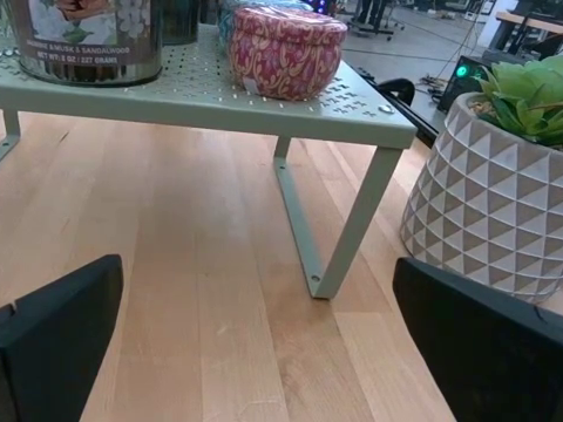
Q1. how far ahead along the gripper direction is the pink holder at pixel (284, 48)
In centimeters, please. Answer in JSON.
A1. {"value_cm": 10.7}

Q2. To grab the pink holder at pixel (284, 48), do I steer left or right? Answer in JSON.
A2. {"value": "right"}

